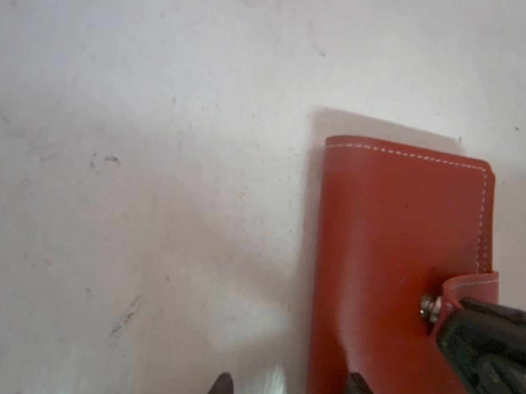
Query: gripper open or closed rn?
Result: It looks open, with the dark tips at the bottom edge held apart.
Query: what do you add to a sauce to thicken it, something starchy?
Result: A cornstarch slurry.
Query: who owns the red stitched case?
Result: Can't tell from the photo.
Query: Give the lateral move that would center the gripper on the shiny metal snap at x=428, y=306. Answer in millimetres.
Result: 52 mm right
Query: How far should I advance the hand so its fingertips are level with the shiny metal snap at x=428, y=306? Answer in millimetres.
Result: 26 mm
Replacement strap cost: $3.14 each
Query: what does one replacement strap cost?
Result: One replacement strap costs $3.14.
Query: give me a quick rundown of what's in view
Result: A reddish-brown leather-look case with pale stitching and a snap strap lies on a scuffed white surface. A dark object pokes in from the right over the strap, and two dark tips show along the bottom edge. The left side of the surface is empty apart from some marks.
